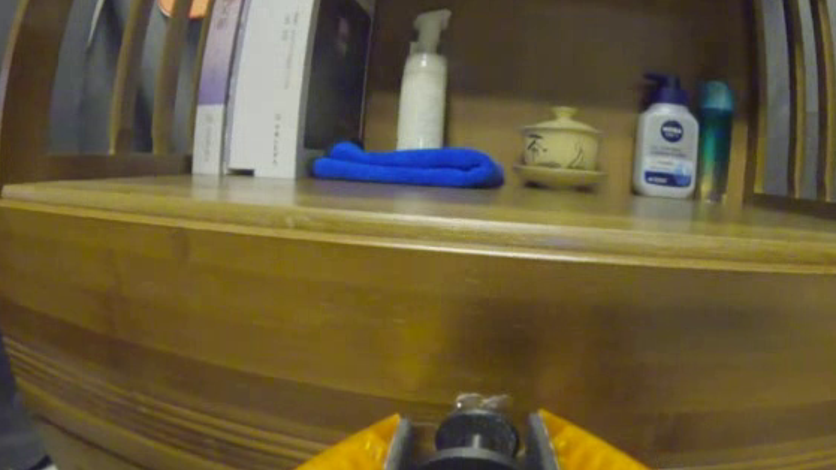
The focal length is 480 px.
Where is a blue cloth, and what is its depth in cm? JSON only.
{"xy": [447, 166], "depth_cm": 35.2}
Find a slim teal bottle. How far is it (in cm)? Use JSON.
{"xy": [714, 99], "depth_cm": 43.0}
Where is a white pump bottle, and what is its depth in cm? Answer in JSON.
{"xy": [422, 89], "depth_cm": 43.3}
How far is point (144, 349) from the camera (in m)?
0.158
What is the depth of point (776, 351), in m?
0.139
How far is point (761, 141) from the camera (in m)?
0.428
